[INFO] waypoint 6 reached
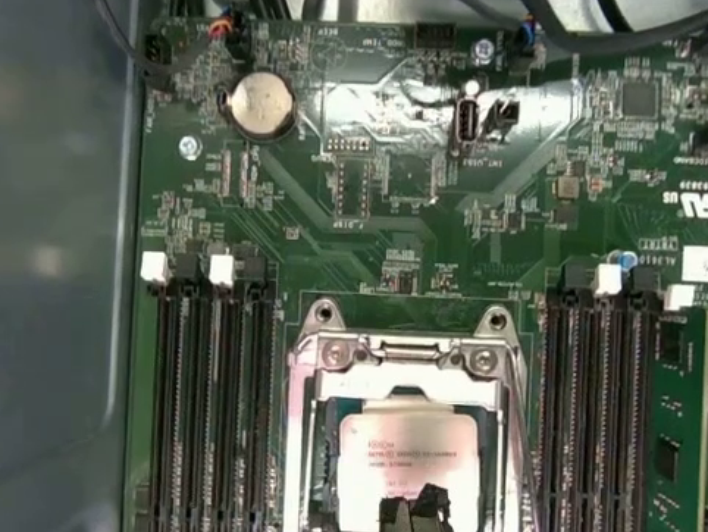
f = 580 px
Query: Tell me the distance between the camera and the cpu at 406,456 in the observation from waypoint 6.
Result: It's about 7.0 inches away.
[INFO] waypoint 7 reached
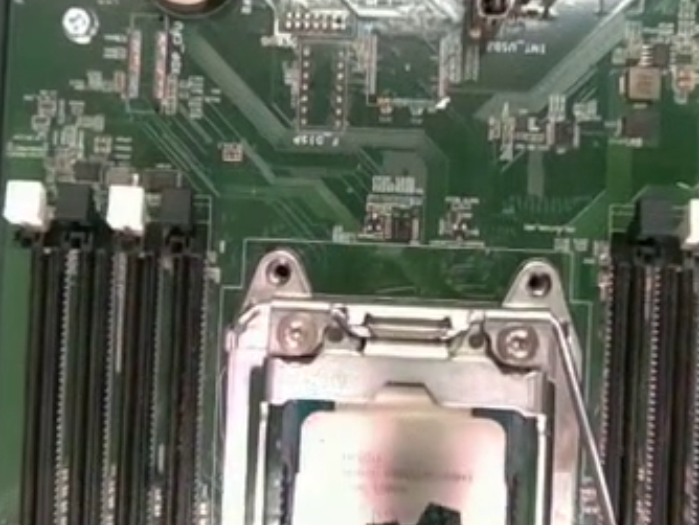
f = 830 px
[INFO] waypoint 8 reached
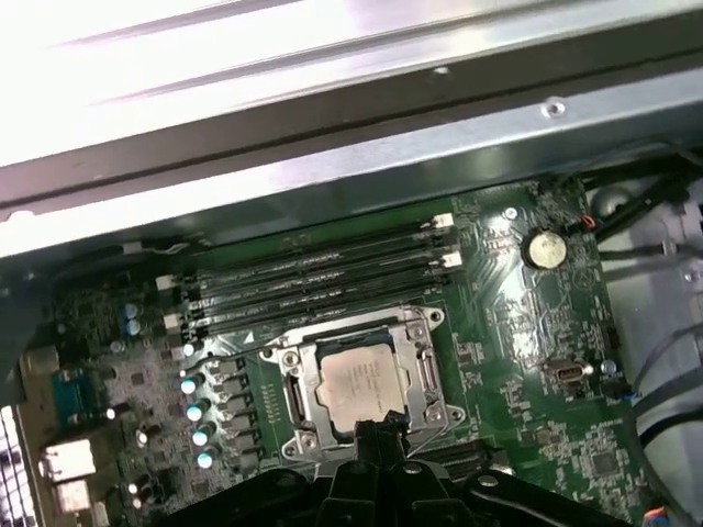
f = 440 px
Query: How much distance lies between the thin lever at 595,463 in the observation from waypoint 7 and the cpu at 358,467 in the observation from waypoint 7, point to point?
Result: Around 2.0 inches.
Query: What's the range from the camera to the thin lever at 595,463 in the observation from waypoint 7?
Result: It's roughly 7.1 inches from the lens.
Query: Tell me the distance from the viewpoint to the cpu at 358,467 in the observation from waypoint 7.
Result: Estimated at 6.9 inches.
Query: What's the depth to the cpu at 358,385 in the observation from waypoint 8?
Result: The cpu at 358,385 in the observation from waypoint 8 sits about 9.3 inches away.
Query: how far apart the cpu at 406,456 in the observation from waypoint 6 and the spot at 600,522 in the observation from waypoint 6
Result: About 2.6 inches, straight-line.
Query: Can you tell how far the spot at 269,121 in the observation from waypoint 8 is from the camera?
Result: 3.6 inches or so.
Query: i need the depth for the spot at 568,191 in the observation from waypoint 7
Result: Somewhere near 7.1 inches.
